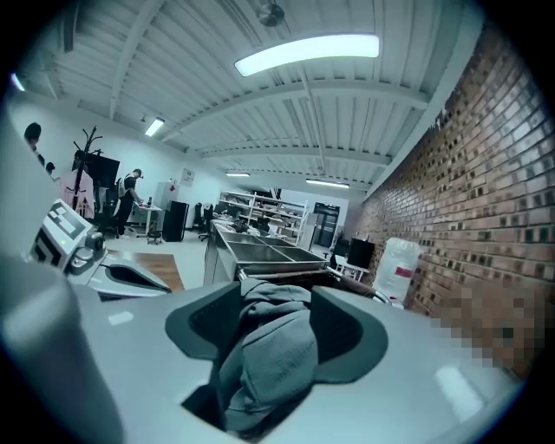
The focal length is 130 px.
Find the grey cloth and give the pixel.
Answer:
[270,347]

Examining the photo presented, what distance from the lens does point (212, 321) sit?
5.6 centimetres
